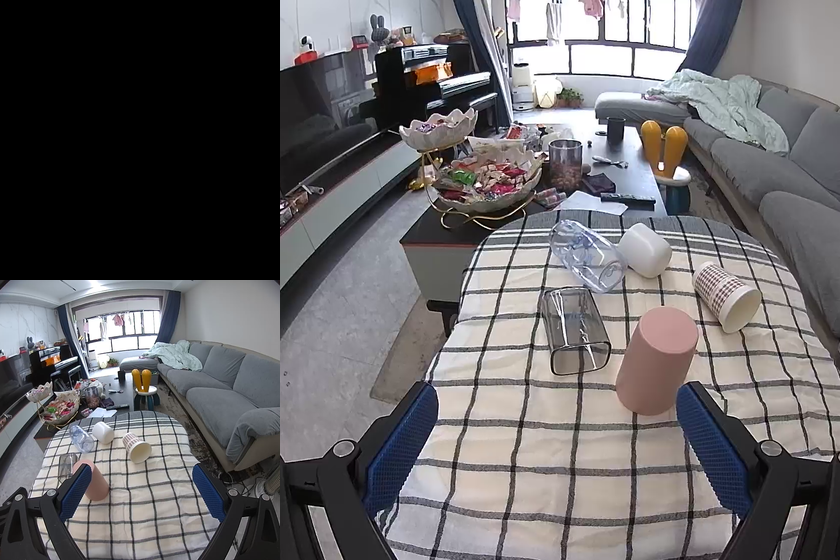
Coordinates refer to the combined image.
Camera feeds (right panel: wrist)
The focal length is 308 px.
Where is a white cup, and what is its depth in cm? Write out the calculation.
Location: (644, 250)
Endpoints: (622, 235), (667, 267)
Span in the image = sqrt((667 - 622)**2 + (267 - 235)**2) = 55 px
Physical span ~ 8.3 cm
Distance from the camera = focal length * physical span / span in the image = 308 * 8.3 / 55 = 46.5 cm
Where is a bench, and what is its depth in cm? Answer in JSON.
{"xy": [561, 501], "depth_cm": 24.7}
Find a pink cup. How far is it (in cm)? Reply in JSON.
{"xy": [656, 361], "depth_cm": 25.5}
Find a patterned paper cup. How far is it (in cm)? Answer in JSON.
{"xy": [726, 297], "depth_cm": 35.7}
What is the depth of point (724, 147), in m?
1.366
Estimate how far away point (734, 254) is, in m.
0.504
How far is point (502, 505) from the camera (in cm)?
24.3
